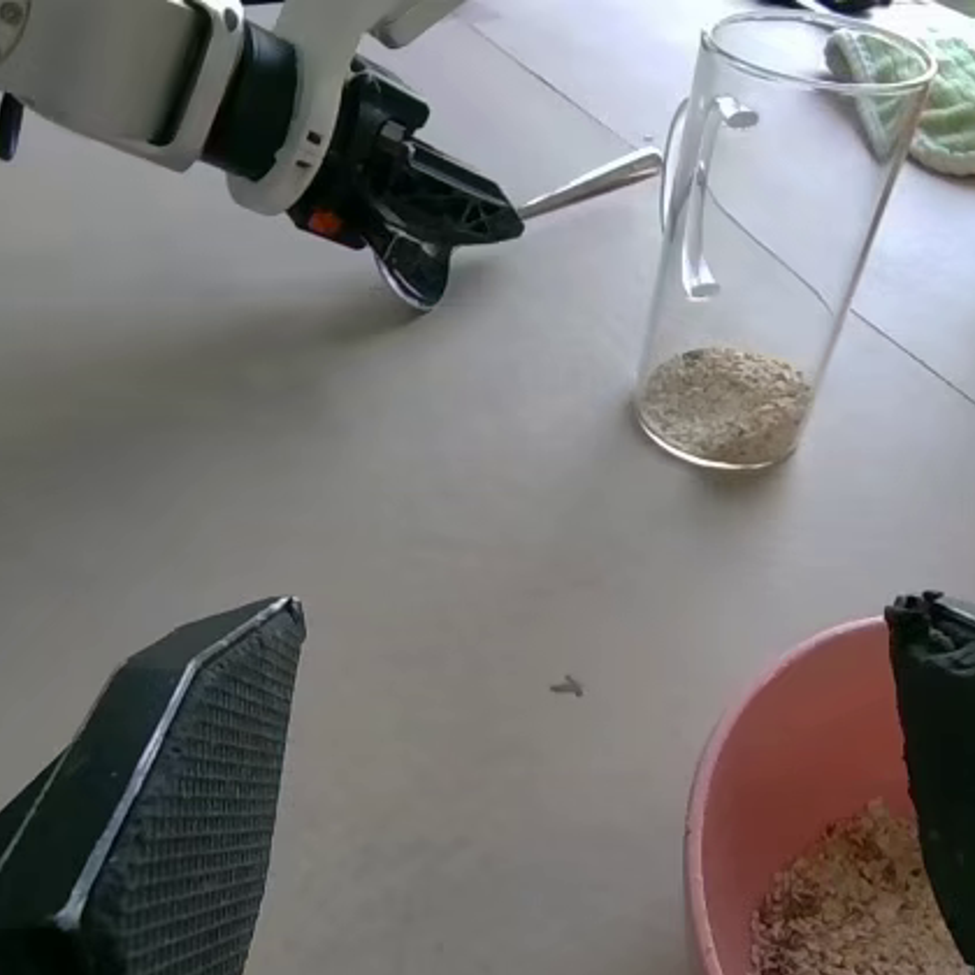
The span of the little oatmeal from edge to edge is 50 mm.
